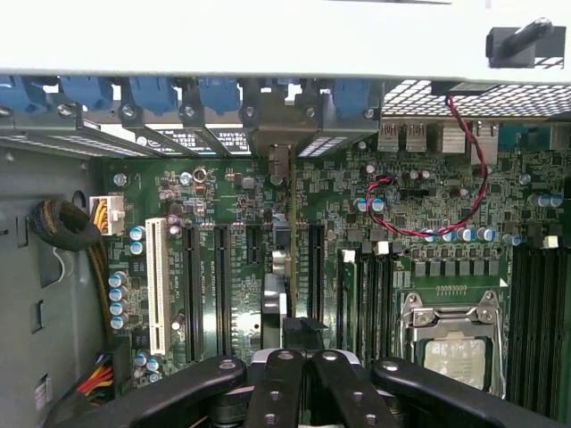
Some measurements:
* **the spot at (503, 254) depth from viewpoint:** 9.5 in
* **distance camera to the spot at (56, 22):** 2.9 in
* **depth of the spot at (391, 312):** 9.4 in
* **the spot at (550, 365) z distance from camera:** 9.8 in
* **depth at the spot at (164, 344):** 8.7 in
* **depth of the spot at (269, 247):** 9.2 in
